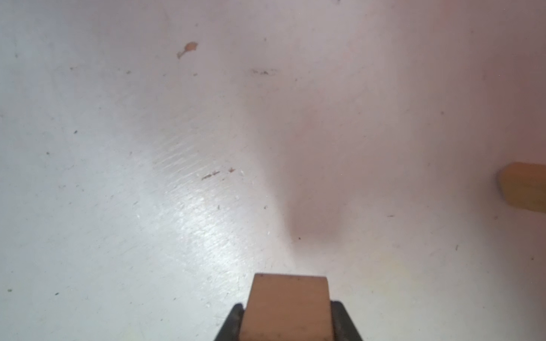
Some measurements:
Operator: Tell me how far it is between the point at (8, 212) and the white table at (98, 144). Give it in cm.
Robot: They're about 6 cm apart.
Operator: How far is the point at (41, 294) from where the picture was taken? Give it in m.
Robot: About 0.15 m.
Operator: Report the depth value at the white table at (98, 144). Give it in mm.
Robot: I'd estimate 129 mm.
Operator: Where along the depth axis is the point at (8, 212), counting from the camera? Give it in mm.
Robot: Somewhere near 138 mm.
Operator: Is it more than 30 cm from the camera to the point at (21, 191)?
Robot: no
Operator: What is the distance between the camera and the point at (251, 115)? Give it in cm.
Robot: The depth is 12 cm.
